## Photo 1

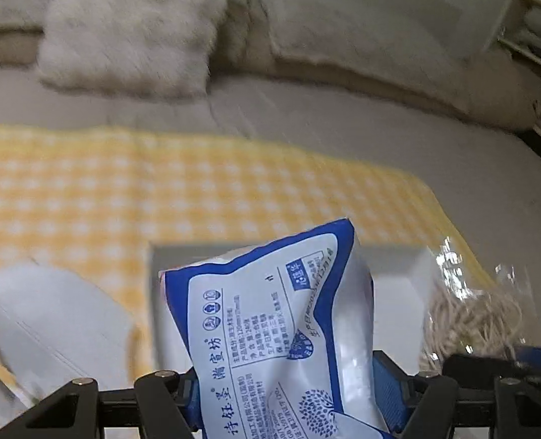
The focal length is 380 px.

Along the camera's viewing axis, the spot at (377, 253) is 406 millimeters out.
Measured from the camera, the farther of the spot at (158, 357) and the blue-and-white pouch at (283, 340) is the spot at (158, 357).
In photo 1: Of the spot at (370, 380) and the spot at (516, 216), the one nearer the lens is the spot at (370, 380).
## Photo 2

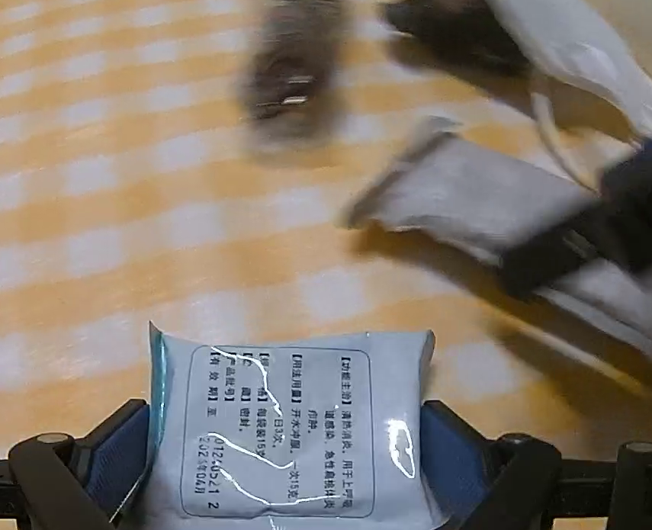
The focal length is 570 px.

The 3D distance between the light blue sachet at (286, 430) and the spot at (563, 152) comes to 188 millimeters.
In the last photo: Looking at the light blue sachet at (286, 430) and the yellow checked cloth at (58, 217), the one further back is the yellow checked cloth.
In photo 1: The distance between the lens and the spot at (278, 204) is 487 millimeters.
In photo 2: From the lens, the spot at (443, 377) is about 180 millimeters away.
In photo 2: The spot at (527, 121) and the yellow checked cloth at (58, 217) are 215 millimeters apart.
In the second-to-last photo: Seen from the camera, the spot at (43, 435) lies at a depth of 59 millimeters.
